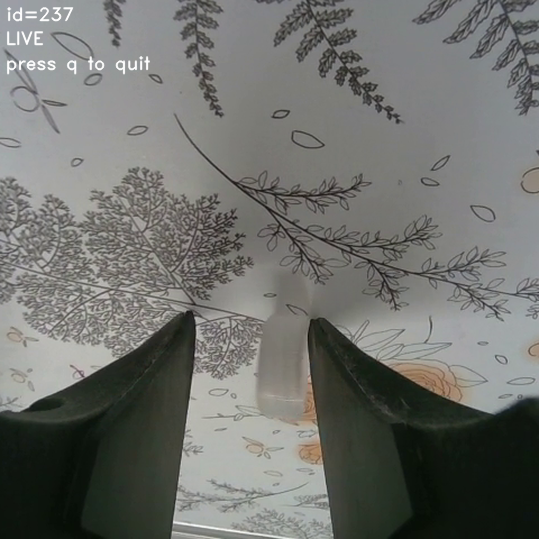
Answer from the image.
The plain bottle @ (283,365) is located 0.8in from the end effector's fingertips.
